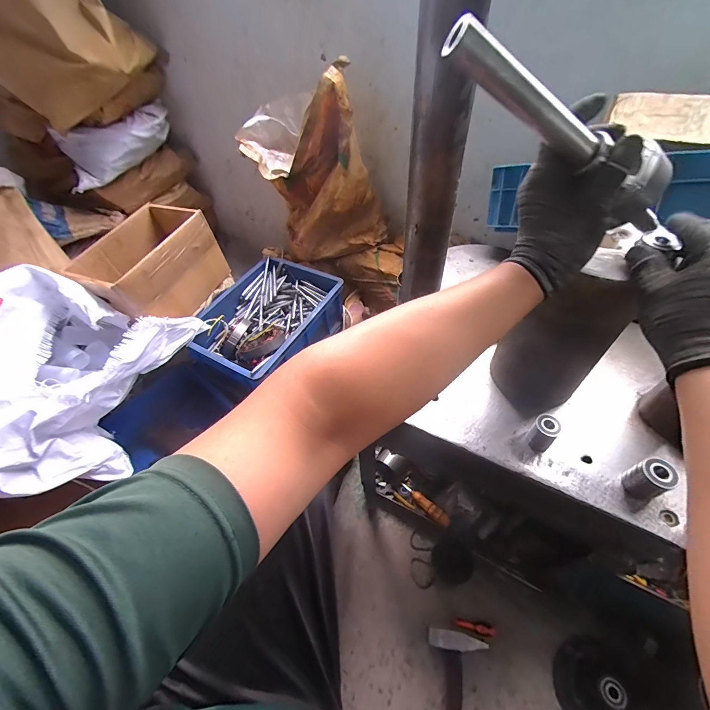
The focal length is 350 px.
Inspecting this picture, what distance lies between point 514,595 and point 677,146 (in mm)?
892

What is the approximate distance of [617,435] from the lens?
51.3 cm

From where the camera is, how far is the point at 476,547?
0.784 metres

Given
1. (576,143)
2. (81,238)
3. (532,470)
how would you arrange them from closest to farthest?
(576,143) → (532,470) → (81,238)

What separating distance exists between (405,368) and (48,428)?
779mm

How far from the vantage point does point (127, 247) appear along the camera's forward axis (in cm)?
93.1

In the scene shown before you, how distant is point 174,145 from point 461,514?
159.1cm

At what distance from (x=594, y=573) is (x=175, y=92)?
74.72 inches

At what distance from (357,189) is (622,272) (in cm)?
82.9

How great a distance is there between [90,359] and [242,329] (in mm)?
350

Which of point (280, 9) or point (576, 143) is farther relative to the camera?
point (280, 9)

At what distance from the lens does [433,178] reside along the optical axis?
0.419 metres

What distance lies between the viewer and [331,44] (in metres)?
0.935

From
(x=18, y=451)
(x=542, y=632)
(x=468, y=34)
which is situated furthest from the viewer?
(x=542, y=632)

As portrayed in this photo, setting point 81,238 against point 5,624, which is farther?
point 81,238

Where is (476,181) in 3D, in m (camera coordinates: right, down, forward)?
(0.361, -0.514, 1.021)

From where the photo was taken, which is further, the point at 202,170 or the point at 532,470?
the point at 202,170

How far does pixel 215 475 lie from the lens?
0.202 meters

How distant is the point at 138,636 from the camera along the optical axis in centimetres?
15.3

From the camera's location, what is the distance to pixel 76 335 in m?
0.832

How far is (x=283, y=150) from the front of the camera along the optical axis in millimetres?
1074

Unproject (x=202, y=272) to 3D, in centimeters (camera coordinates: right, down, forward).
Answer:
(-42.2, -22.8, 95.4)

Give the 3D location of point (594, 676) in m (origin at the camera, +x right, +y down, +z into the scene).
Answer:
(0.451, 0.607, 0.652)
